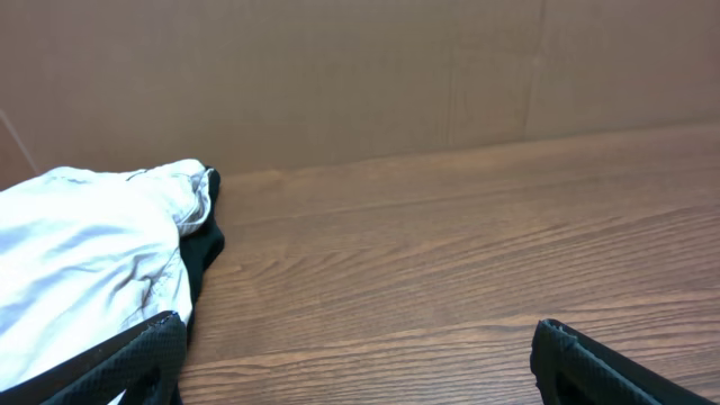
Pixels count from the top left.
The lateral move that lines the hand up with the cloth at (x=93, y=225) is 0.234 m left.
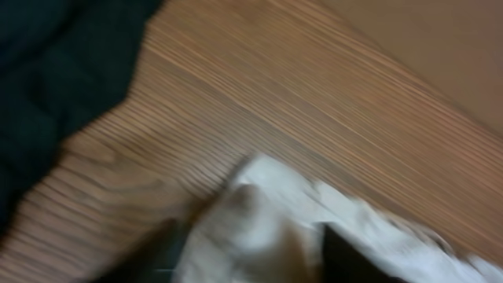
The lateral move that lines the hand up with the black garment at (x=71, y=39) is 0.128 m left.
